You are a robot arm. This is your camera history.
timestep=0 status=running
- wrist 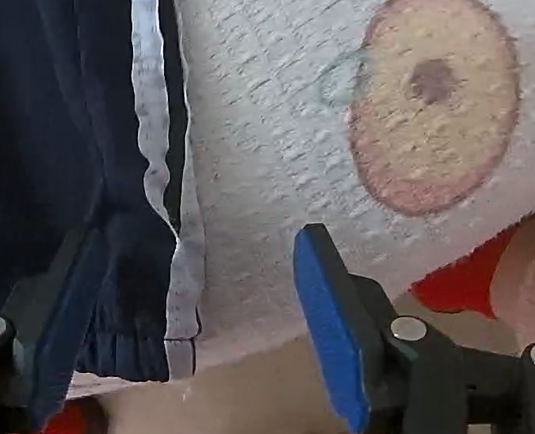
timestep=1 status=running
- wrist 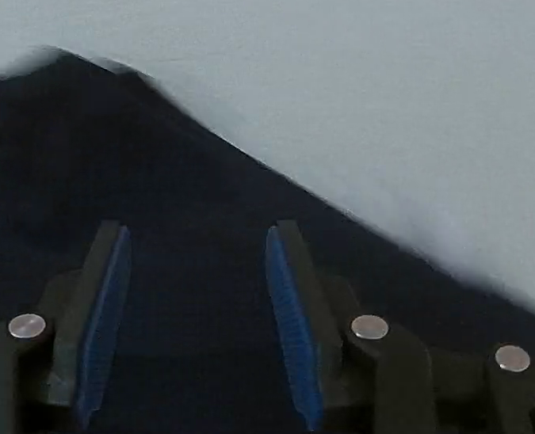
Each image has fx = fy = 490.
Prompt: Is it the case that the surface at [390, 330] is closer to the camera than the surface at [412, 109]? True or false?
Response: True

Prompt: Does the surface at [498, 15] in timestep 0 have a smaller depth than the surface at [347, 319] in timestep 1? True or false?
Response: False

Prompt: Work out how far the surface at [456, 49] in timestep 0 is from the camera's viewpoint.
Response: 17.1 centimetres

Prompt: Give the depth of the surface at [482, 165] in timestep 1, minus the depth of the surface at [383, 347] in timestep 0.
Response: 14.8 centimetres

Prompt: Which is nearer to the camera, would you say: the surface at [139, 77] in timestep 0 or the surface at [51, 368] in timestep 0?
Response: The surface at [51, 368] in timestep 0

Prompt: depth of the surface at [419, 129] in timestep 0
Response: 17.6 centimetres

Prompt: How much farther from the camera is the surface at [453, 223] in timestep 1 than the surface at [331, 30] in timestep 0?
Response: 4.1 centimetres

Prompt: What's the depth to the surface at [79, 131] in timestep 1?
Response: 22.3 centimetres

